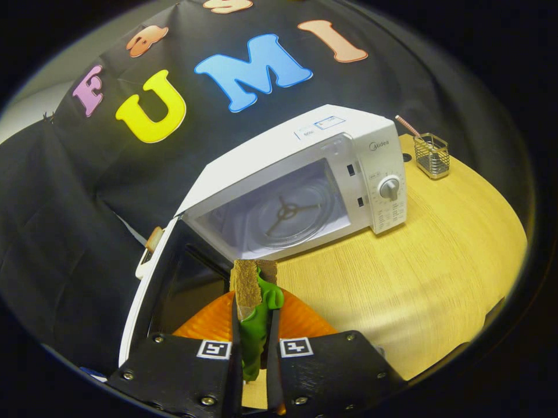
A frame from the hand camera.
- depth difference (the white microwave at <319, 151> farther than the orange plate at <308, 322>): 17.0 centimetres.
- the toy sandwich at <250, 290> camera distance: 11.1 centimetres.
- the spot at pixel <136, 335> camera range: 10.8 centimetres.
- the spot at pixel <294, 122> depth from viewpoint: 41.0 centimetres.
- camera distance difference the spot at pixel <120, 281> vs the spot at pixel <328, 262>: 26.1 centimetres.
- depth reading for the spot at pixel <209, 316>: 8.8 centimetres.
